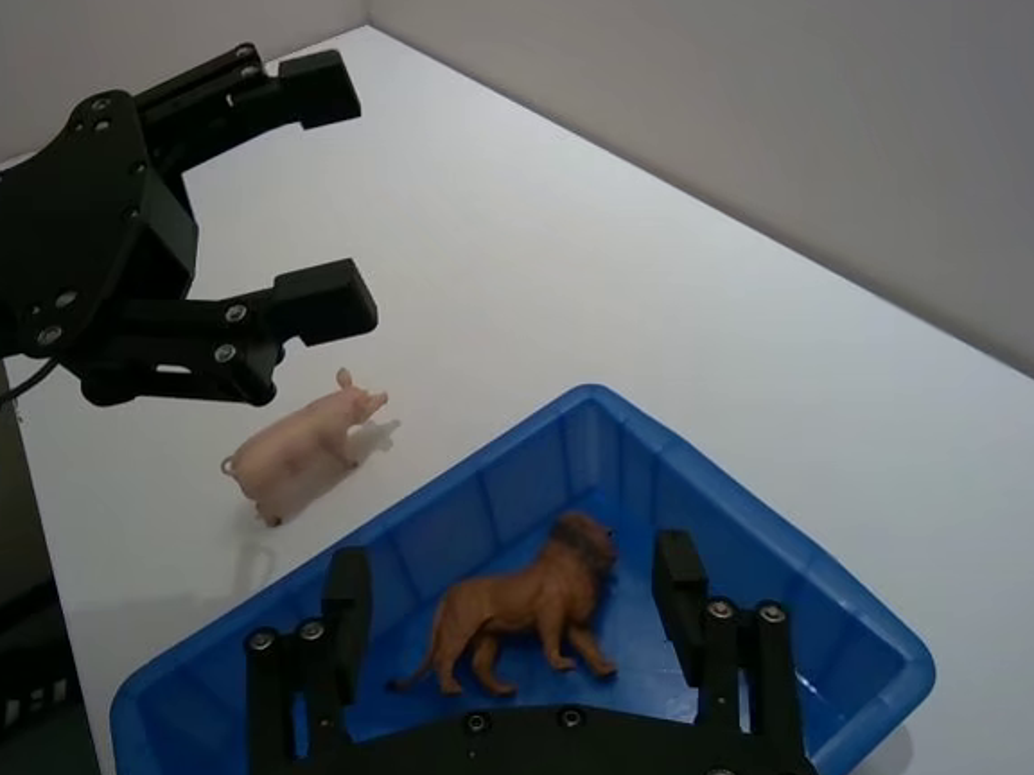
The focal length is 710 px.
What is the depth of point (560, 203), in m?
0.564
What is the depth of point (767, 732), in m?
0.128
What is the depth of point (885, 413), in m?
0.386
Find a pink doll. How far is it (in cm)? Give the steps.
Location: (306, 456)
Edges: (245, 494), (382, 392)
Size in the image = √((382 − 245)² + (494 − 392)²) = 171 px
Actual size ≈ 9.3 cm
Distance = focal length × actual size ÷ size in the image = 710 × 9.3 ÷ 171 = 38.6 cm
